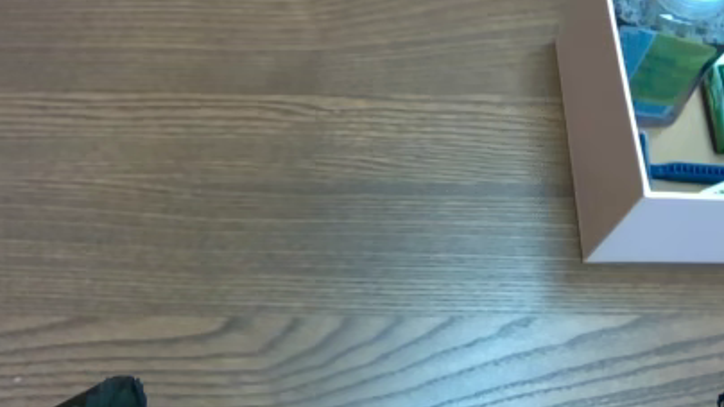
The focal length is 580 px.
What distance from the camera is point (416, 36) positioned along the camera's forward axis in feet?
1.46

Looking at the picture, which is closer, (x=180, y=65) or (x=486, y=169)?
(x=486, y=169)

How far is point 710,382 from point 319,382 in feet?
0.76

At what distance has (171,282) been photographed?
37.2cm

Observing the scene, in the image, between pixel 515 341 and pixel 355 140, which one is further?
pixel 355 140

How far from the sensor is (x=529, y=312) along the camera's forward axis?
1.153 feet

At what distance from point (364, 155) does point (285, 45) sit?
112 mm

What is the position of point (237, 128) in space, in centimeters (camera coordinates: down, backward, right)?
(-5.2, -41.7, -8.5)

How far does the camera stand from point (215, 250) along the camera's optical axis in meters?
0.38

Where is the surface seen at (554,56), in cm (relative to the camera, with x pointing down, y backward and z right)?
(-11.3, -43.3, 14.9)

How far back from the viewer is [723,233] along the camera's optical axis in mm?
308

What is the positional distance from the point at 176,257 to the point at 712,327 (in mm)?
338

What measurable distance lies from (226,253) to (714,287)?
12.29 inches

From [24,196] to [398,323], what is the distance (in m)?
0.26

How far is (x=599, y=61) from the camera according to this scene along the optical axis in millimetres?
334

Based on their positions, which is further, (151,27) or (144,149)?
(151,27)

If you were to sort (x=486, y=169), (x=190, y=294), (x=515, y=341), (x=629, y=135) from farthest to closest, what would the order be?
1. (x=486, y=169)
2. (x=190, y=294)
3. (x=515, y=341)
4. (x=629, y=135)

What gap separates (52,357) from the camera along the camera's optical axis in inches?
14.04

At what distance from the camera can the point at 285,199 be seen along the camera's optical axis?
15.44 inches

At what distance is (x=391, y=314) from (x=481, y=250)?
7.1cm

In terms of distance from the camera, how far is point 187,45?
0.45m

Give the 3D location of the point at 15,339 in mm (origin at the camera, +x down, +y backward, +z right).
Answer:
(79, -363, -199)

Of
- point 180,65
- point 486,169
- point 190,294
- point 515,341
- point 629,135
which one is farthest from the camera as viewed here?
point 180,65
